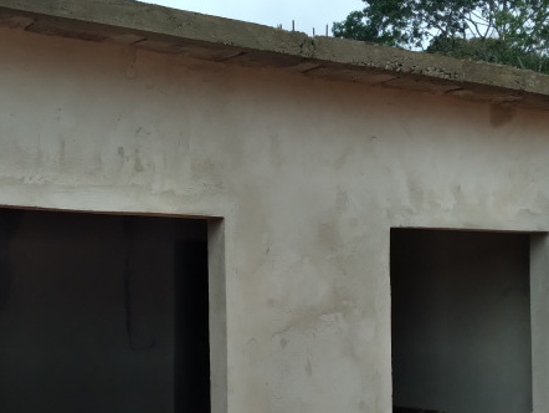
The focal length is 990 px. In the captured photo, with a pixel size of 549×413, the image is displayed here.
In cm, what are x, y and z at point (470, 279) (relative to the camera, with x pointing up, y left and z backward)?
(-48, -130, -654)

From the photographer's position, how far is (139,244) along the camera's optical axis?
679 cm

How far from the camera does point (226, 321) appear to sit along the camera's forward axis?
4180 millimetres

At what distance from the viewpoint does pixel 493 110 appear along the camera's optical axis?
5.25 meters

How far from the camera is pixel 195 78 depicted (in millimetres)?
4199

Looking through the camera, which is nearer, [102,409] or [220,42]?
[220,42]

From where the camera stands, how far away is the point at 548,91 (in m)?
5.16

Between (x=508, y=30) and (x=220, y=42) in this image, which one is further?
(x=508, y=30)

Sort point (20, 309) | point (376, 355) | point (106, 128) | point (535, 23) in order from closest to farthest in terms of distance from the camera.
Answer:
point (106, 128) < point (376, 355) < point (20, 309) < point (535, 23)

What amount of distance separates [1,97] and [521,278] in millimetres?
3643

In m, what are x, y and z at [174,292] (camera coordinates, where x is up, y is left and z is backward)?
(-0.61, 0.71, -6.95)

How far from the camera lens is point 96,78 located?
12.9 ft

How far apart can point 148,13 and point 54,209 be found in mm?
828

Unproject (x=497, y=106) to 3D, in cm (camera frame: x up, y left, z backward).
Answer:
(52, -117, -527)

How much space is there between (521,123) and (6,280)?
3.28 m

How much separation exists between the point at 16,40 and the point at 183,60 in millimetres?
715

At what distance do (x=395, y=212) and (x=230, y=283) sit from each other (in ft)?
3.39

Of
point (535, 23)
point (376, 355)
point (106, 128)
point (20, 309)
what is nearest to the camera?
point (106, 128)

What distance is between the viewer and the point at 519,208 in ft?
17.5

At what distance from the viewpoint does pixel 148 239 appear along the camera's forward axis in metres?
6.84

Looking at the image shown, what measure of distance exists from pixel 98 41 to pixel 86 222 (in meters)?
2.83

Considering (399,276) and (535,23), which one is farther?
(535,23)

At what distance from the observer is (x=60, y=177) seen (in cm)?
380
